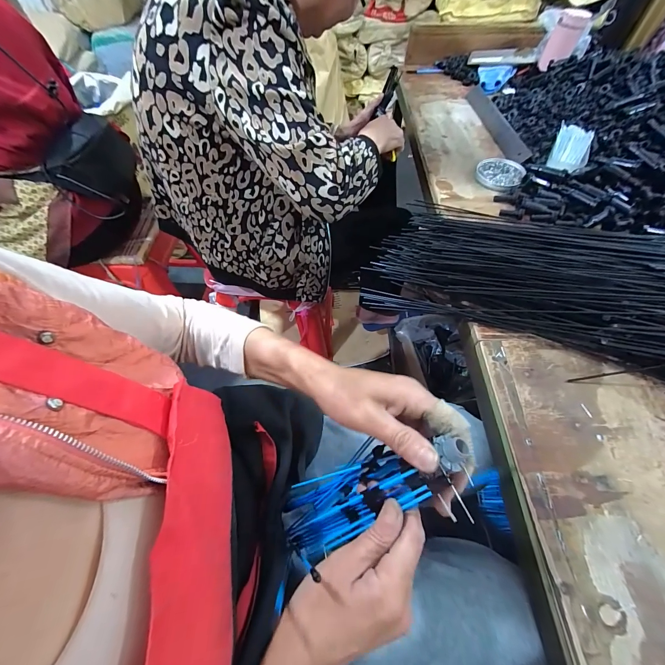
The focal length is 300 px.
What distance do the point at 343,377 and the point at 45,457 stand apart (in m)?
0.184

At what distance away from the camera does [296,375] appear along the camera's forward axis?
28.0cm

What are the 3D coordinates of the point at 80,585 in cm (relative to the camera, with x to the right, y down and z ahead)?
(-13.0, 13.1, 15.7)

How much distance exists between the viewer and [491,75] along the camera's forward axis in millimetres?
772

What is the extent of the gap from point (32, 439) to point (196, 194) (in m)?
0.584

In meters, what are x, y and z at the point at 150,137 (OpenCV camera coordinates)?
(-0.326, -0.350, 0.546)

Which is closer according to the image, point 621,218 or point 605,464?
point 605,464

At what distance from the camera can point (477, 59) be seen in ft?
2.628

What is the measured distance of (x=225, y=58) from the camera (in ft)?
1.386

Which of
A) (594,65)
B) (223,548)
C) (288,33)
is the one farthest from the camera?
(594,65)

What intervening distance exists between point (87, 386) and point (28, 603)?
3.97 inches

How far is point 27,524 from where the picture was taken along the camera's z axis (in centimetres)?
14.5

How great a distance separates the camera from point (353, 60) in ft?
5.601

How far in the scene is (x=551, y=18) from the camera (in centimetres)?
75.9

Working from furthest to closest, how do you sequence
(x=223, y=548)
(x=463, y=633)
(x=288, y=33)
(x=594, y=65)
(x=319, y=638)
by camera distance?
(x=594, y=65)
(x=288, y=33)
(x=463, y=633)
(x=223, y=548)
(x=319, y=638)

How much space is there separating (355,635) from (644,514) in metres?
0.316

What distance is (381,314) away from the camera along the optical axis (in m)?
1.040

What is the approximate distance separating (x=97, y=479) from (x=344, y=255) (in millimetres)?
745

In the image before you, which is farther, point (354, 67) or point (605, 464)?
point (354, 67)

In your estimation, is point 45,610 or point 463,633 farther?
point 463,633

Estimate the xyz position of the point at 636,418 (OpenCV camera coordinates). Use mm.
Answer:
(353, 100, 354)

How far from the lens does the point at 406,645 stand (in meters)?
0.305

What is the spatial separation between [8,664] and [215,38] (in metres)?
0.609
